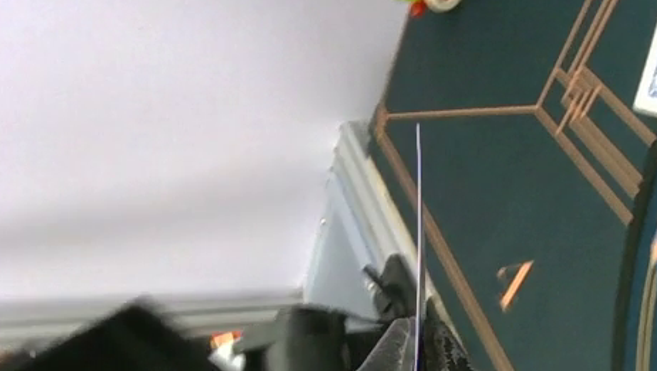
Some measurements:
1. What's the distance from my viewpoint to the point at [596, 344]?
32.0 centimeters
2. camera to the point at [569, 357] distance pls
34.2 centimeters
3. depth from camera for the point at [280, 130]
69.8 centimeters
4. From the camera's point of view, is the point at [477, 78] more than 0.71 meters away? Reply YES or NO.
NO
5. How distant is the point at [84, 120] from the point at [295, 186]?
23.2 centimeters
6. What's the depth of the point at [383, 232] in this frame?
61.0 centimeters
